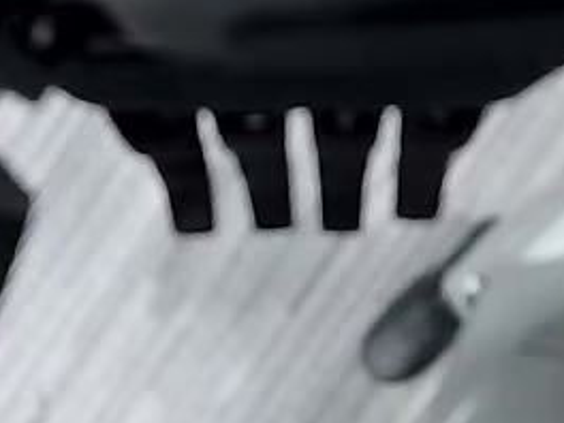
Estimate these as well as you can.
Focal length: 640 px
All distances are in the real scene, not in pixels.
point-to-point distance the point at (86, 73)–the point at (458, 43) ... 1.6 inches.
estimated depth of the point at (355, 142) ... 5.0 inches.
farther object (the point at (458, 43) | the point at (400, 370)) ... The point at (400, 370).
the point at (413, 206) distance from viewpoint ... 5.5 inches.
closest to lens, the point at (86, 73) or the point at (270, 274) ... The point at (86, 73).
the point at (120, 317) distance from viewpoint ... 26.0 inches.
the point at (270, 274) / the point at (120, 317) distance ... 6.3 inches.
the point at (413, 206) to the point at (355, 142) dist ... 0.9 inches.
